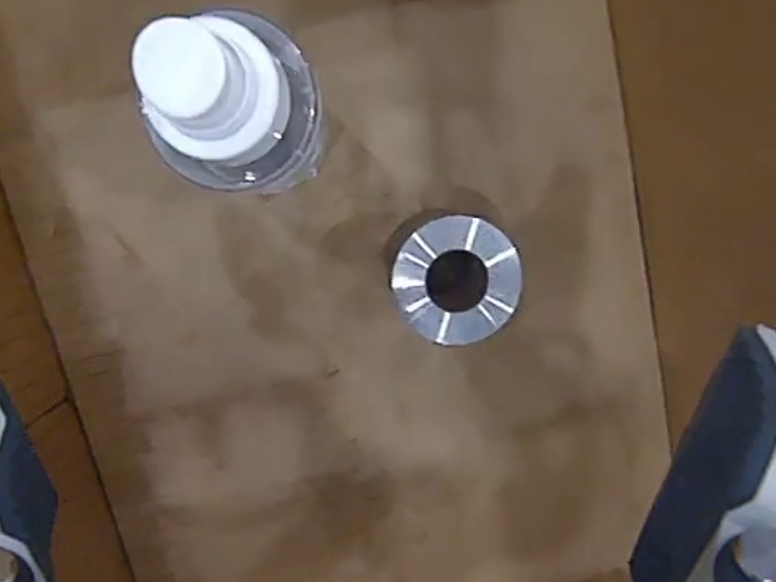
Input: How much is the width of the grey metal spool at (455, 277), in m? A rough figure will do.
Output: 0.04m wide.
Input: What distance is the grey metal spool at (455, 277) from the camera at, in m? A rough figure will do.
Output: Roughly 0.22m.
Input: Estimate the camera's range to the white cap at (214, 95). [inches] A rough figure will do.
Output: About 5in from the camera.
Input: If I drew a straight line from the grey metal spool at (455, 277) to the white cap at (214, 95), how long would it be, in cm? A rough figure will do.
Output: About 12cm, straight-line.
